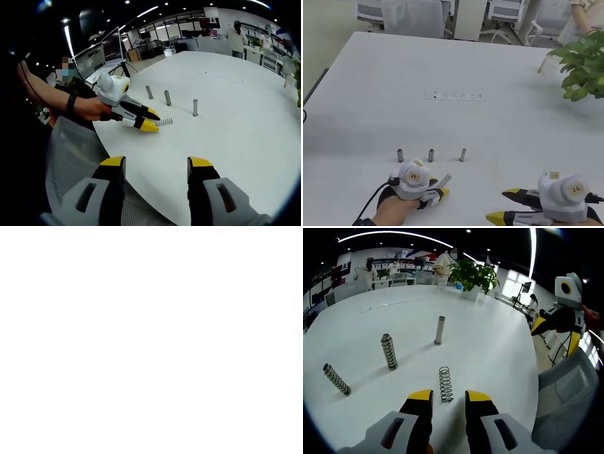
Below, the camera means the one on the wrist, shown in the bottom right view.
Of the two, the bare pin located at (440,330) and the desk located at (491,345), which one is farther back?
The desk
Which is closer to the camera if you compare point (457,374) and point (395,271)?
Point (457,374)
Next: point (521,307) or point (406,299), which is closer to the camera?
Point (406,299)
Tell me the distance from the viewpoint to point (401,274). Use mm.
1966 mm
Which has the larger depth value, point (518,321) or point (476,371)?
Point (518,321)
what is distance between the desk located at (491,345) and point (476,371)
Use mm.
109 mm
